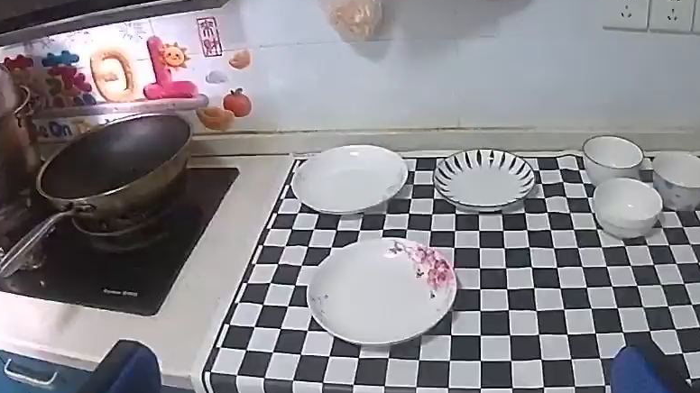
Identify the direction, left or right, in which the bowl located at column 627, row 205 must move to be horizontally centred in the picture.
left
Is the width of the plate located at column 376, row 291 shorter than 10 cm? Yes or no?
no
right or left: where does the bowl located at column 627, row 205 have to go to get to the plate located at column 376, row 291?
left
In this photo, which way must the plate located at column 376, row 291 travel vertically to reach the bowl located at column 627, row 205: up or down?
up
